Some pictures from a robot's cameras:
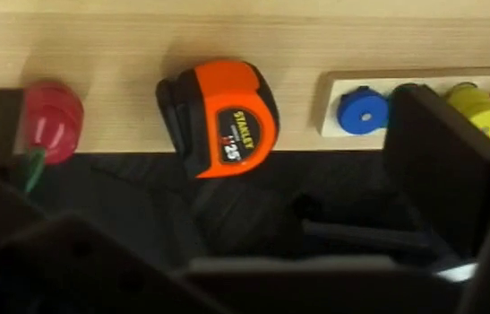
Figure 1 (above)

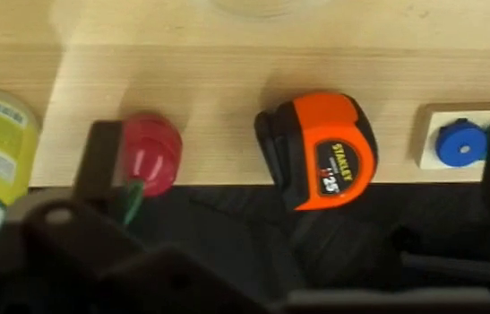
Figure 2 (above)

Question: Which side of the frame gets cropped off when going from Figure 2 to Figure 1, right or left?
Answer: left

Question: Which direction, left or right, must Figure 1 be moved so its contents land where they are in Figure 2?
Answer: right

